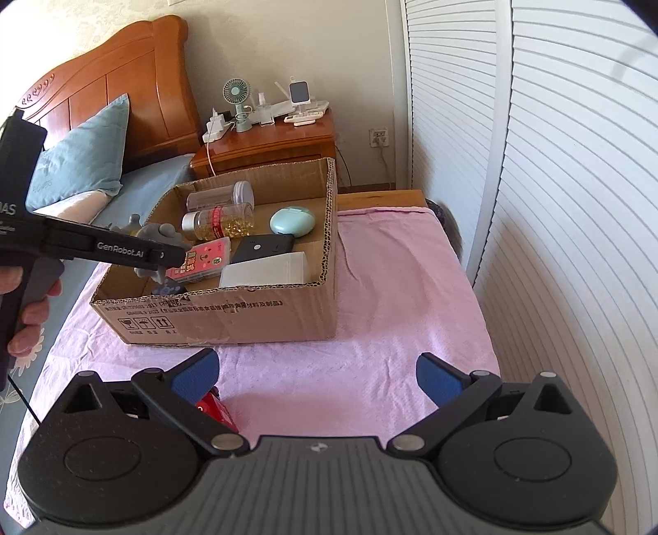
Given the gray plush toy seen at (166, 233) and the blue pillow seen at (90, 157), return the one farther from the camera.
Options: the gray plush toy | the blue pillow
the blue pillow
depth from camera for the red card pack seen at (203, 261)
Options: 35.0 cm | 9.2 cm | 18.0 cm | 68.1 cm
35.0 cm
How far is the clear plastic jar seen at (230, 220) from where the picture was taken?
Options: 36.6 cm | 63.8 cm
36.6 cm
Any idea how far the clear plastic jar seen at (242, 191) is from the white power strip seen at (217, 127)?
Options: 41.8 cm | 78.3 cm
78.3 cm
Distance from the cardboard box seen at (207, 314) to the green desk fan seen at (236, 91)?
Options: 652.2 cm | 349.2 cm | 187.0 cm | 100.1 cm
100.1 cm
